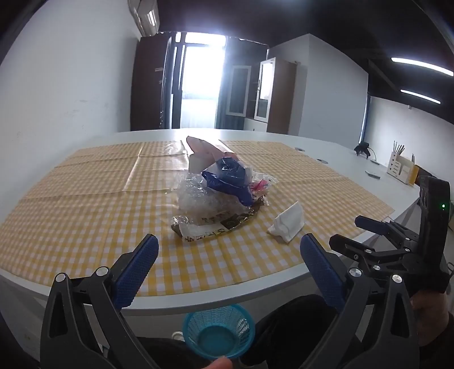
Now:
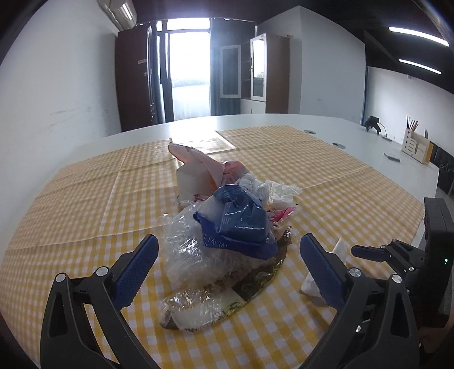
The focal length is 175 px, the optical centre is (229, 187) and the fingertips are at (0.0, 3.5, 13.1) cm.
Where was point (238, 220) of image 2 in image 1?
[229, 173]
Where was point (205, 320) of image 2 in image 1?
[200, 234]
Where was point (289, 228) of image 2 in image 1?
[263, 196]
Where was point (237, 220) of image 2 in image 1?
[228, 173]
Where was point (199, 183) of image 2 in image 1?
[206, 164]
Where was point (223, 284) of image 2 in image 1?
[214, 220]
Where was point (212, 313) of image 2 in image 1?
[206, 231]
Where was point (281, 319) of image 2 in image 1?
[252, 245]
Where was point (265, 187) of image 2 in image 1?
[249, 169]
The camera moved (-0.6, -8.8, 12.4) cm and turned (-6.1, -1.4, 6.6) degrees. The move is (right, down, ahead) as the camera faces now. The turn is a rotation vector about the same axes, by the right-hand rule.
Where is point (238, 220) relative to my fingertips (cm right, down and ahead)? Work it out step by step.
Match in image 1: (229, 173)
Lens distortion: small
Without the rotation = (229, 173) rotated by (6.1, 1.4, -6.6) degrees = (231, 154)
Disparity in y = 154 - 220 = -66 px
Pixels from centre = 154 - 187 = -33 px
Depth = (focal length × move down - pixels from centre × move ahead) / disparity = (175 × (-8.8) - (-33) × 12.4) / (-66) = (-1540 - (-409.2)) / (-66) = -1130.8 / (-66) = 17.1 cm
Right of the camera = (x - centre x) × depth / focal length = (238 - 229) × 17.1 / 175 = 0.9 cm
Down from the camera = (y - centre y) × depth / focal length = (220 - 187) × 17.1 / 175 = 3.2 cm
From the fingertips = (right, down, depth) - fingertips = (0.9, 3.2, 17.1) - (0.0, 3.5, 13.1) = (0.9, -0.3, 4.0) cm
Would closing now pinch that exact spot? no
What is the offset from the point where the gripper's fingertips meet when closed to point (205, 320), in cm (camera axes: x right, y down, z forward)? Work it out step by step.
Match in image 1: (200, 234)
Lens distortion: too large to triangulate
Estimated depth ≈ 13.9 cm
Right of the camera ≈ -2.5 cm
Down from the camera ≈ 13.6 cm
From the fingertips = (right, down, depth) - fingertips = (-2.5, 13.6, 13.9) - (0.0, 3.5, 13.1) = (-2.5, 10.1, 0.8) cm
Would closing now pinch that exact spot? no
